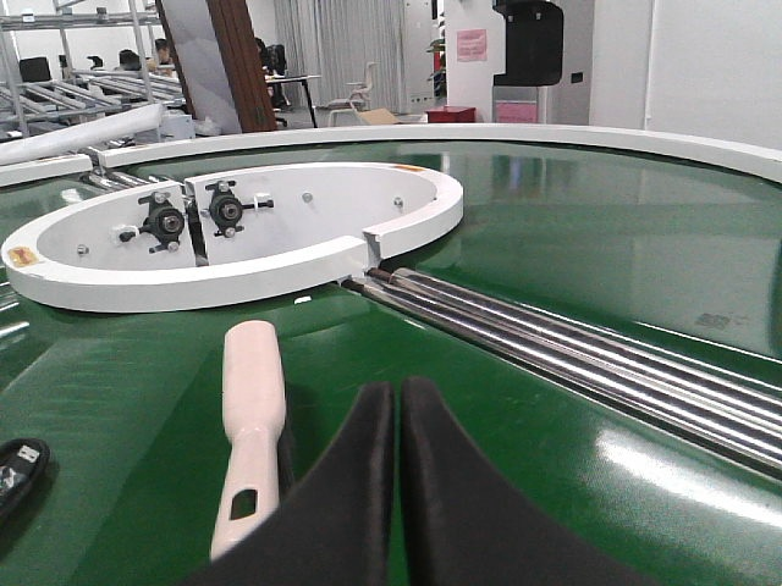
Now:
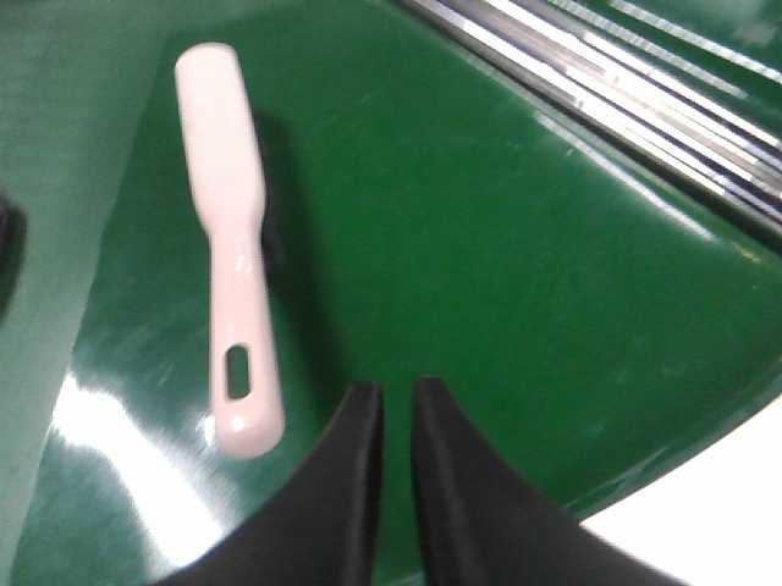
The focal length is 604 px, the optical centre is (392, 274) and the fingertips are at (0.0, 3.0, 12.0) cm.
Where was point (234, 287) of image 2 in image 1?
[249, 457]
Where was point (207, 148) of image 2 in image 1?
[241, 380]
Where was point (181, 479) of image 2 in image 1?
out of view
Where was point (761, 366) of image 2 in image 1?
out of view
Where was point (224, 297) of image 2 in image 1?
[239, 463]
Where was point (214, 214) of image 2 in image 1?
[240, 419]
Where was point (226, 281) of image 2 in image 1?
[243, 455]
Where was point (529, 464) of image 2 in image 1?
out of view
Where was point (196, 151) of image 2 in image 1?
[231, 384]
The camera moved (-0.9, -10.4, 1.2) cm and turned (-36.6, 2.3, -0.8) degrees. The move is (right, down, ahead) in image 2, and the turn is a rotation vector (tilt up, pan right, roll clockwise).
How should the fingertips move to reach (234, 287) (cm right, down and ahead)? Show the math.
Same point in image 1: (249, 457)
Lens distortion: small
With the camera's turn undone = (249, 457) rotated by (36.6, -2.3, 0.8) degrees = (220, 55)
Shift in y = 55 - 287 = -232 px
Pixels from centre = 55 - 274 = -219 px
Depth = (focal length · move down - pixels from centre · move ahead) / shift = (604 · (-10.4) - (-219) · 1.2) / (-232) = (-6281.6 - (-262.8)) / (-232) = -6018.8 / (-232) = 25.9 cm
Right of the camera = (x - centre x) · depth / focal length = (234 - 392) · 25.9 / 604 = -6.8 cm
Down from the camera = (y - centre y) · depth / focal length = (287 - 274) · 25.9 / 604 = 0.6 cm
From the fingertips = (right, down, depth) - fingertips = (-6.8, 0.6, 25.9) - (0.0, 3.0, 12.0) = (-6.8, -2.4, 13.9) cm
Between the fingers? no
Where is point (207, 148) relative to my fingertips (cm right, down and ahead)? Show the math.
Same point in image 1: (241, 380)
Lens distortion: small
With the camera's turn undone = (241, 380) rotated by (36.6, -2.3, 0.8) degrees = (198, -33)
Shift in y = -33 - 148 = -181 px
Pixels from centre = -33 - 274 = -307 px
Depth = (focal length · move down - pixels from centre · move ahead) / shift = (604 · (-10.4) - (-307) · 1.2) / (-181) = (-6281.6 - (-368.4)) / (-181) = -5913.2 / (-181) = 32.7 cm
Right of the camera = (x - centre x) · depth / focal length = (207 - 392) · 32.7 / 604 = -10.0 cm
Down from the camera = (y - centre y) · depth / focal length = (148 - 274) · 32.7 / 604 = -6.8 cm
From the fingertips = (right, down, depth) - fingertips = (-10.0, -6.8, 32.7) - (0.0, 3.0, 12.0) = (-10.0, -9.8, 20.7) cm
Between the fingers? no
